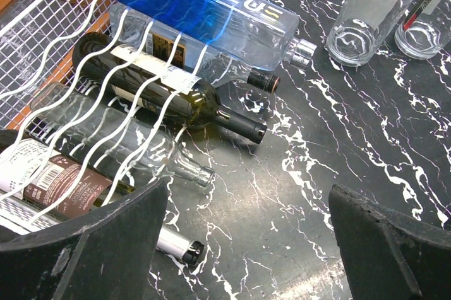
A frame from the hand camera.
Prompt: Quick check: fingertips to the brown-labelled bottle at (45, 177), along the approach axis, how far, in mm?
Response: 93 millimetres ahead.

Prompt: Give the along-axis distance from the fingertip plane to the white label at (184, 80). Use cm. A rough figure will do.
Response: About 23 centimetres.

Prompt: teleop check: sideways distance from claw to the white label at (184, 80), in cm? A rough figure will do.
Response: I'd say 9 centimetres left.

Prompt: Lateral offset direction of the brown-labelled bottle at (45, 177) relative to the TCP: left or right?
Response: My answer: left.

